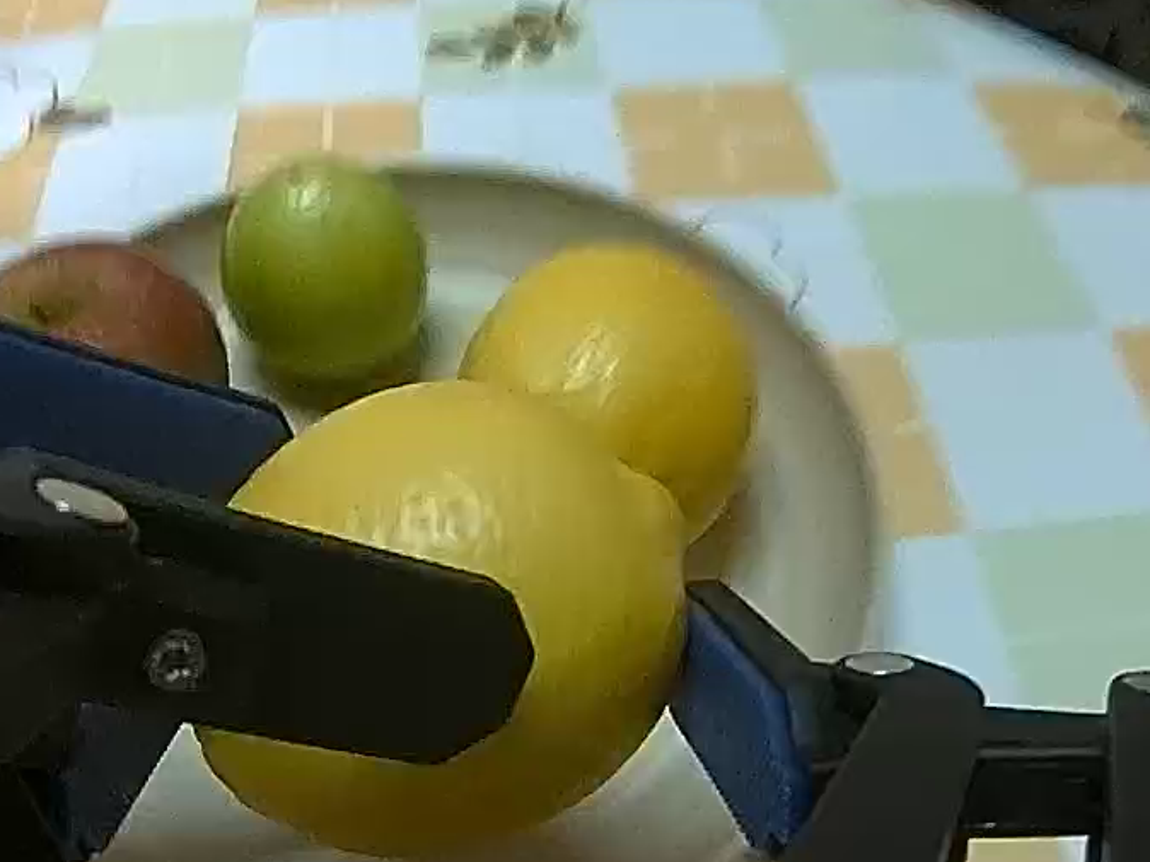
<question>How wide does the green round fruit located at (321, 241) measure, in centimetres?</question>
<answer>The breadth of the green round fruit located at (321, 241) is about 4.2 centimetres.</answer>
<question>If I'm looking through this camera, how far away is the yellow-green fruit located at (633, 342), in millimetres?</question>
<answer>In camera coordinates, the yellow-green fruit located at (633, 342) has a depth of 212 millimetres.</answer>
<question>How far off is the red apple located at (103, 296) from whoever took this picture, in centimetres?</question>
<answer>The red apple located at (103, 296) appears at a camera distance of 23.0 centimetres.</answer>
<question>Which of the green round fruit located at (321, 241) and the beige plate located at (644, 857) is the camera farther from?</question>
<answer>Given the green round fruit located at (321, 241) and the beige plate located at (644, 857), the farther one from the lens is the green round fruit.</answer>
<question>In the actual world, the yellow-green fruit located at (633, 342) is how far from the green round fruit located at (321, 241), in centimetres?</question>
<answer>The direct distance between the yellow-green fruit located at (633, 342) and the green round fruit located at (321, 241) works out to 7.3 centimetres.</answer>
